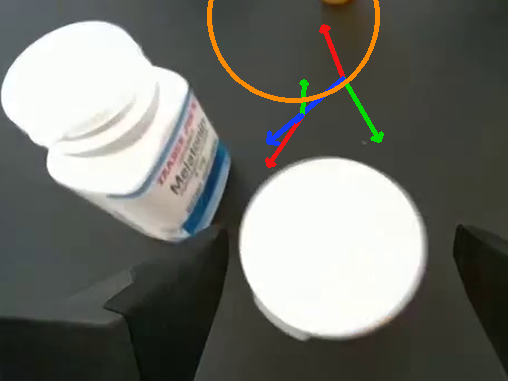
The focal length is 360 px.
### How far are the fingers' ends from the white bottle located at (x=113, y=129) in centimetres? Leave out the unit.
7.4

